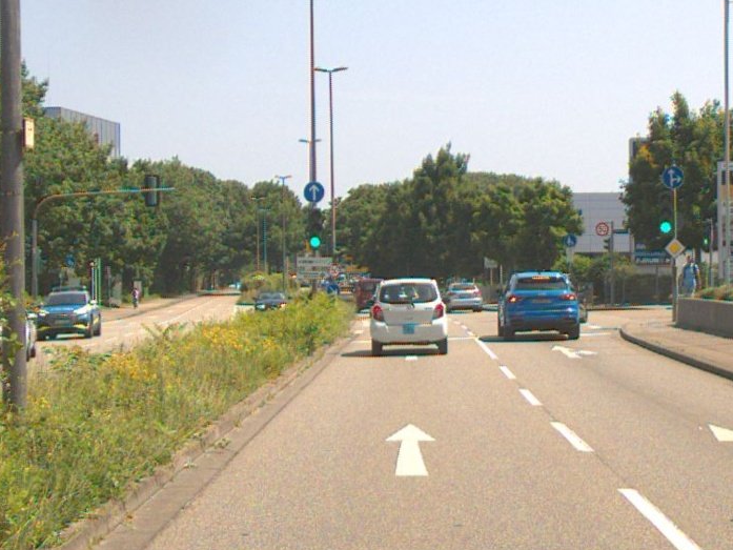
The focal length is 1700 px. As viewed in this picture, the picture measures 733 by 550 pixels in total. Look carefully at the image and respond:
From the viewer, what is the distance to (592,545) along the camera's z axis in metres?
10.0

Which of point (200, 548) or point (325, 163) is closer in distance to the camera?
point (200, 548)

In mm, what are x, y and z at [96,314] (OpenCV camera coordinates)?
(-9486, 1331, 60187)

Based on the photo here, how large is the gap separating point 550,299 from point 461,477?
1086 inches

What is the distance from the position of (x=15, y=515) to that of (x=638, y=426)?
11.0 meters

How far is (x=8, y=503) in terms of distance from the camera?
824 centimetres

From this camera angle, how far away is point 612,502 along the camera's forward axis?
38.9 feet

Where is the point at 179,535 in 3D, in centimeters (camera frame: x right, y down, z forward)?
(-113, 151, 1035)

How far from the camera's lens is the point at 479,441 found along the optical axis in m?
16.4

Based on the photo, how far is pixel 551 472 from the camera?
13.7m

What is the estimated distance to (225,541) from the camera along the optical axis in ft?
33.4

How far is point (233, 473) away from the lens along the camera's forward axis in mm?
13635

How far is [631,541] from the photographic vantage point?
10.2 metres

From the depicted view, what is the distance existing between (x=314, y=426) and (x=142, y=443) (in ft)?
20.2

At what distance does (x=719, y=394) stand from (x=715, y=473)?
9369 mm

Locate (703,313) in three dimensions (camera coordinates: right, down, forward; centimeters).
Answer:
(831, 91, 4166)

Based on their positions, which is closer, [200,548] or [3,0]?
[200,548]

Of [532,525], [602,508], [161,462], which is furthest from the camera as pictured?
[161,462]

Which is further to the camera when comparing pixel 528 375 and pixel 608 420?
pixel 528 375

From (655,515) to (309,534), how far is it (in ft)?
7.80

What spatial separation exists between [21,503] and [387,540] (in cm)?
258

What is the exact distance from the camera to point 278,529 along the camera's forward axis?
10564 mm

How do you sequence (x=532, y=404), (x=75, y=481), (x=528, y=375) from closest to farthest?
(x=75, y=481) < (x=532, y=404) < (x=528, y=375)
